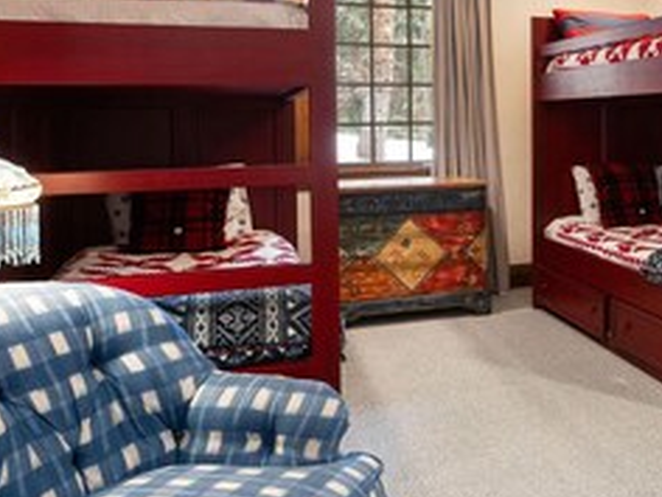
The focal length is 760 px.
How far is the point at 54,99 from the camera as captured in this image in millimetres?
3891

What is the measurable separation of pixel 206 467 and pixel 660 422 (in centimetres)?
173

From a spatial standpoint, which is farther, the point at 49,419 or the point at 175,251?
the point at 175,251

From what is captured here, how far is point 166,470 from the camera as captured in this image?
188cm

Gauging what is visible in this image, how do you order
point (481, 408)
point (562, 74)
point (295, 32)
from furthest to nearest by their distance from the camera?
point (562, 74) → point (481, 408) → point (295, 32)

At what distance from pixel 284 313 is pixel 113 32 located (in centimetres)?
98

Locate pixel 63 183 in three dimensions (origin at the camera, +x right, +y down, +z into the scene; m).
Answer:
(-0.69, -0.20, 2.37)

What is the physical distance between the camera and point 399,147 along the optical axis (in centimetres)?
512

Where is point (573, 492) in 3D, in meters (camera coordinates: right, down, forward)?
(0.76, 0.75, 2.37)

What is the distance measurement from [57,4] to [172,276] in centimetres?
82

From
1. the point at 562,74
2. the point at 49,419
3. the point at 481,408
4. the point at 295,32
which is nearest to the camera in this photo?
the point at 49,419

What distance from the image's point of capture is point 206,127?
4.16 meters

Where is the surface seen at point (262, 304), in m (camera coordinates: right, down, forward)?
(-0.18, 0.16, 2.62)

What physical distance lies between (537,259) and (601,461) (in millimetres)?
2070

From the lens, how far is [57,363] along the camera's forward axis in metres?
1.88

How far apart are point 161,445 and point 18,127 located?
2.01 meters

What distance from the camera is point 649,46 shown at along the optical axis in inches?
119

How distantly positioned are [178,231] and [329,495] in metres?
2.11

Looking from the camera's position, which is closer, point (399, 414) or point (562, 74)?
point (399, 414)

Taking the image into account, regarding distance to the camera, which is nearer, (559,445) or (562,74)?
(559,445)

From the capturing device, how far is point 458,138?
4.74m

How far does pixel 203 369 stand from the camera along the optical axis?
2053 millimetres

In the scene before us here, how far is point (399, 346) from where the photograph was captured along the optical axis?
4.02m
